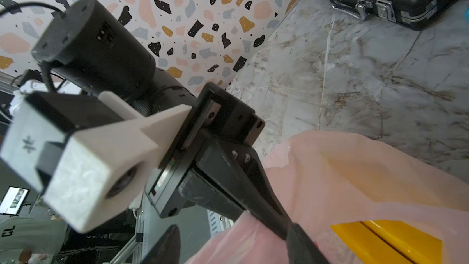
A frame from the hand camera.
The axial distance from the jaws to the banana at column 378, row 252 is 0.07 m.
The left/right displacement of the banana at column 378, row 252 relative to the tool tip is 0.16 m to the right.
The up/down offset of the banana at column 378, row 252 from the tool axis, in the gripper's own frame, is 0.13 m down.
